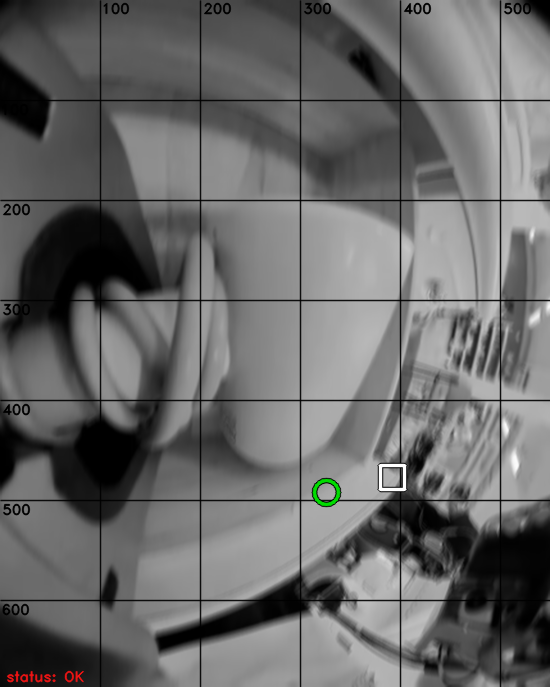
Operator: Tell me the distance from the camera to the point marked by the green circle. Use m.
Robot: Somewhere near 0.095 m.
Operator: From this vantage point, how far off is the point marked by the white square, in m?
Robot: It's roughly 0.114 m from the lens.
